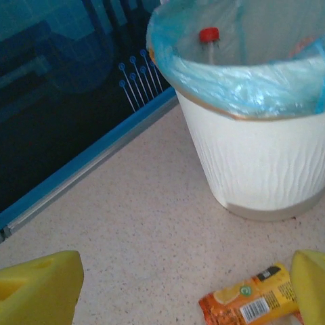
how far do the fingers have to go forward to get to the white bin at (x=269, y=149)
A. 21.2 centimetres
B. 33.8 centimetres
A
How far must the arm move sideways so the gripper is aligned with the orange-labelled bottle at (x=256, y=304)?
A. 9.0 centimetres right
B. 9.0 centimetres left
A
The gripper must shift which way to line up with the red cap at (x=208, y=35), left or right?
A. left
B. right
B
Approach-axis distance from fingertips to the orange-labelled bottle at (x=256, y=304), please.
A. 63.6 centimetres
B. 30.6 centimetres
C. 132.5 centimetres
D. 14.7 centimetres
D
